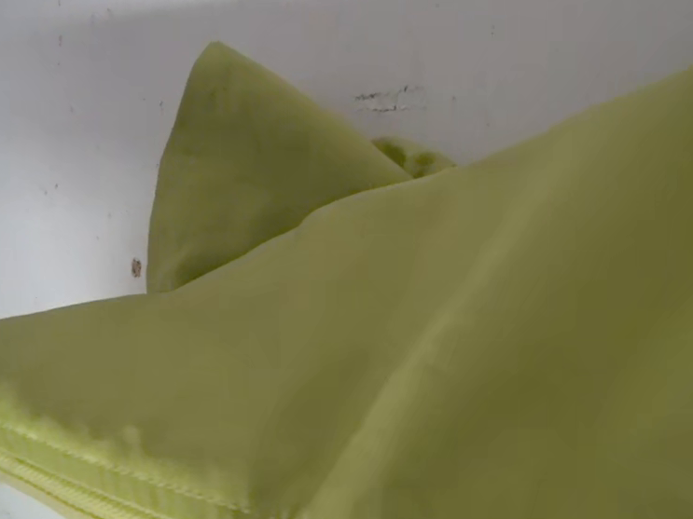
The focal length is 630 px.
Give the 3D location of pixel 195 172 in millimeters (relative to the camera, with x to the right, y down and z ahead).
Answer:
(-73, -37, 306)

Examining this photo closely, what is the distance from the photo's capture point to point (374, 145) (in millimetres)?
293

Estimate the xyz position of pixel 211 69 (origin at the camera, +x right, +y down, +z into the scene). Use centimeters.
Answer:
(-6.4, -8.2, 30.6)

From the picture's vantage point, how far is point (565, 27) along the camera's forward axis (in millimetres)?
260

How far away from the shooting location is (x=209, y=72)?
1.003ft

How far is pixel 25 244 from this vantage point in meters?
0.489

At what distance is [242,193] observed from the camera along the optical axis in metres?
0.298

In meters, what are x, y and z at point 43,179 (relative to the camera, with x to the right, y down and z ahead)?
(-0.230, -0.055, 0.476)

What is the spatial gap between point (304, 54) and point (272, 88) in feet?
0.153

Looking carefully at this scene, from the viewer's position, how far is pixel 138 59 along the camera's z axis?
16.35 inches

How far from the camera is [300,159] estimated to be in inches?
11.36

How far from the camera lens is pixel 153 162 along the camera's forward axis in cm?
39.7

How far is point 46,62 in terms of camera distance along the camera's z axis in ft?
1.577
